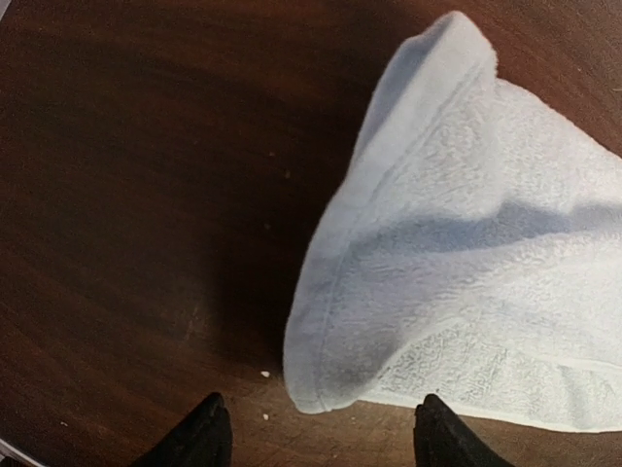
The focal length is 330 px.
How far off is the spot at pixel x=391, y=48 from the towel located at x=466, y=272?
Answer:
94mm
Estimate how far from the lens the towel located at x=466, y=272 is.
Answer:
113mm
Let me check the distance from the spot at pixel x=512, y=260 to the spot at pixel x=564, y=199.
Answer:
50mm
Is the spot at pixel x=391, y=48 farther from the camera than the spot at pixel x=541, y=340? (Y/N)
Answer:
N
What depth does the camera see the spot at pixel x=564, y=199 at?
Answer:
126mm
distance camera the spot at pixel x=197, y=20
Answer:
105mm
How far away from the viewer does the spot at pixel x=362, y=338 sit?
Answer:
111mm
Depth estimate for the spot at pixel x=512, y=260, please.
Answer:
116mm
